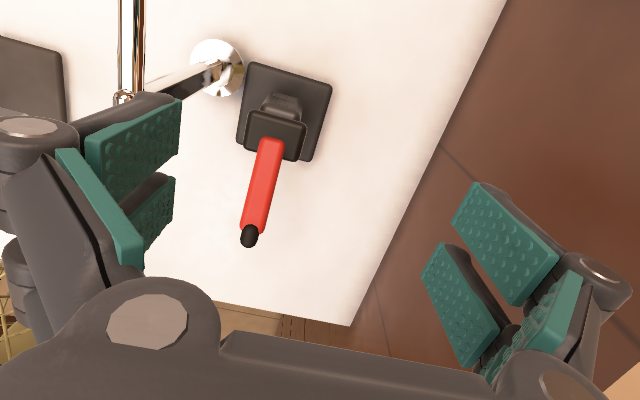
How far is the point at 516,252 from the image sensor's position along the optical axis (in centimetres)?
9.8

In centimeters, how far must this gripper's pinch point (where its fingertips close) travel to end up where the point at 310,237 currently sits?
45.9

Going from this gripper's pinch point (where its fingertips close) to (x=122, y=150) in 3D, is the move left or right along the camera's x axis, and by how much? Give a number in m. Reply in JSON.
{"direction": "left", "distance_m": 0.048}

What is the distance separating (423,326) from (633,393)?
0.240 meters

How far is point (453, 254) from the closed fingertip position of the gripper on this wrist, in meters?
0.059

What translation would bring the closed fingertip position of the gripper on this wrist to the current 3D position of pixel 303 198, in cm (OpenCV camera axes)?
(-2.7, -0.3, 41.5)

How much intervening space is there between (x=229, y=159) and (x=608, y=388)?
48.0 centimetres

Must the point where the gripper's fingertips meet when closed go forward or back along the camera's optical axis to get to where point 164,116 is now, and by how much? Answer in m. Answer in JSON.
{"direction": "back", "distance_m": 0.029}

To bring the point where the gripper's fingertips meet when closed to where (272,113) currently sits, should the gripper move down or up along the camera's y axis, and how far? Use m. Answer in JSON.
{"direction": "up", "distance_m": 0.101}

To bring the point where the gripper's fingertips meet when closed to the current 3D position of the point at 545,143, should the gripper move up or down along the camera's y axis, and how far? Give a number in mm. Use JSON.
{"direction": "up", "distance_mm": 52}

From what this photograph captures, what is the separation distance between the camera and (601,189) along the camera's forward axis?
23.2cm

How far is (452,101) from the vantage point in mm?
470

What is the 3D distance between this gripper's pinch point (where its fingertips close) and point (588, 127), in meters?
0.252

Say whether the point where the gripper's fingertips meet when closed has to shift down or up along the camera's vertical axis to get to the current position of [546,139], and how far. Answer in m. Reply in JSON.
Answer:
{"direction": "up", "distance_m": 0.055}

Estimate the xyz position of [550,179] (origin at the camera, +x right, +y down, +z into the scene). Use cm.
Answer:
(19.7, -1.8, 27.7)

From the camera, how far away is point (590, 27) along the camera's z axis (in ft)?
0.903

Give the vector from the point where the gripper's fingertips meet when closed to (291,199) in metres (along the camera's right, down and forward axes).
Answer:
(-0.047, -0.001, 0.416)

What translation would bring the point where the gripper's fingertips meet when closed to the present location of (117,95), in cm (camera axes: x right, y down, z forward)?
(-13.1, -6.9, 8.1)

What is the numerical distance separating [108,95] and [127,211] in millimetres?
462

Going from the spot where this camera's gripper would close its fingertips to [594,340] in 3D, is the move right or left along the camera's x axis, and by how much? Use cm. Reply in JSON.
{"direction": "right", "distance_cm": 5.8}
